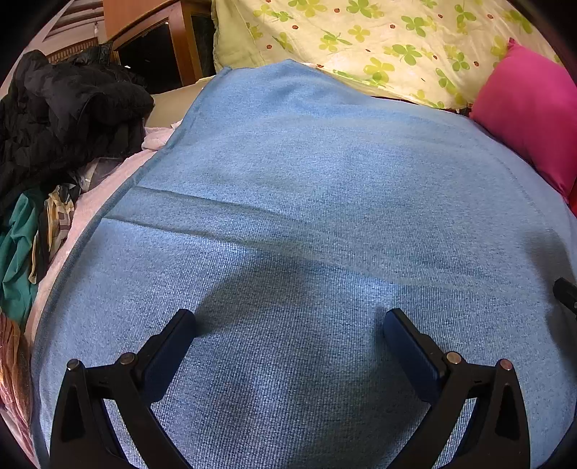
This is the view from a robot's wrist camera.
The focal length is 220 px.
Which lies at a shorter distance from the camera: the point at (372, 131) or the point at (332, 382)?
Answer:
the point at (332, 382)
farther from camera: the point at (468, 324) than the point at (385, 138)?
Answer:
no
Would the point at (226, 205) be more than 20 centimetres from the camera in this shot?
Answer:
no
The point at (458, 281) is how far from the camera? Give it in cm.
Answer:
10.4 centimetres
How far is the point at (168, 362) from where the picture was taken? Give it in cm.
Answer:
7.2 centimetres
